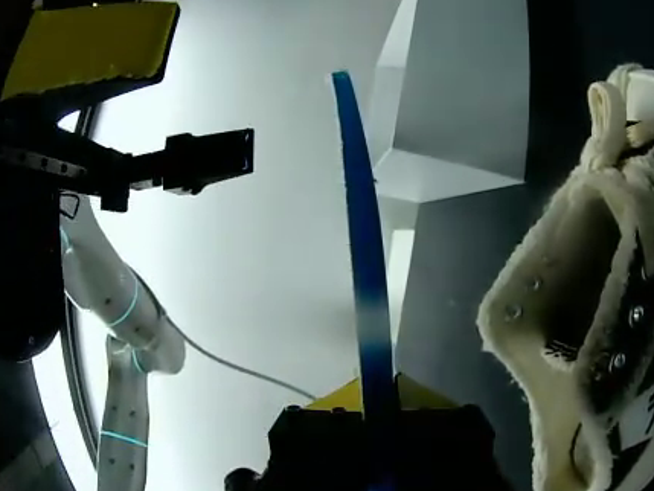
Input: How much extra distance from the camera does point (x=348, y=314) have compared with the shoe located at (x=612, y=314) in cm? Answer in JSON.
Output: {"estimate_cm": 148.2}
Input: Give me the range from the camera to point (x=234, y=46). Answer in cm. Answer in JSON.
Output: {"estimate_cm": 146.4}
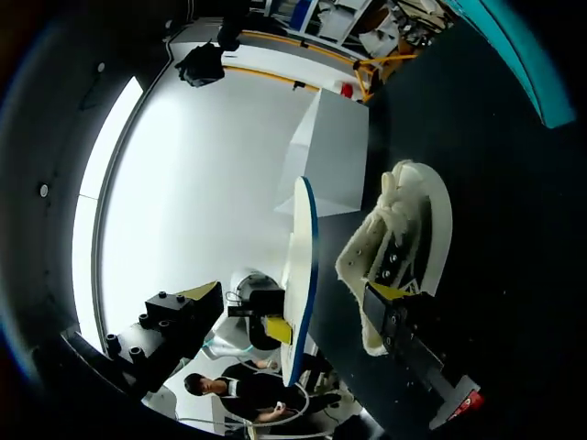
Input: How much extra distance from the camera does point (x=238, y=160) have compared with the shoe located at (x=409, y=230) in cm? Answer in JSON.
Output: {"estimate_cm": 137.8}
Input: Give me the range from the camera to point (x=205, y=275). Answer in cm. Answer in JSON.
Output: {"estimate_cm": 144.7}
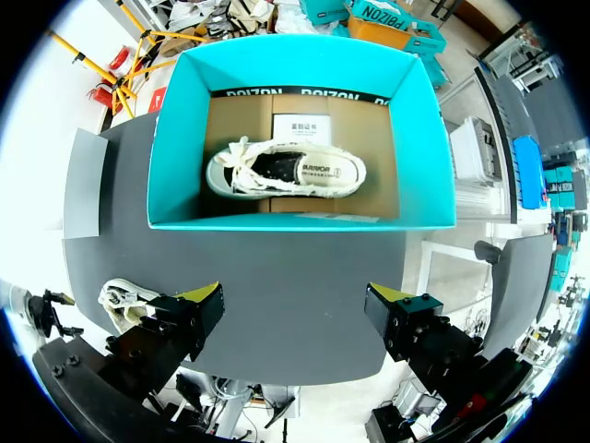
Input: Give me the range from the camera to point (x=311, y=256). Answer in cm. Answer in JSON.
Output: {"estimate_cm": 35.0}
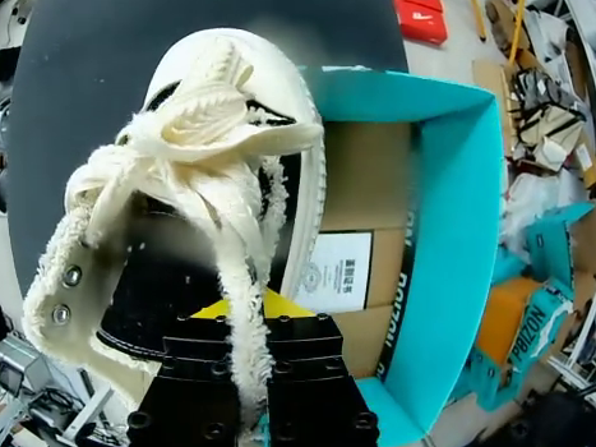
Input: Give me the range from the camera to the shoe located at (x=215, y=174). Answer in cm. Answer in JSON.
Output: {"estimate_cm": 8.6}
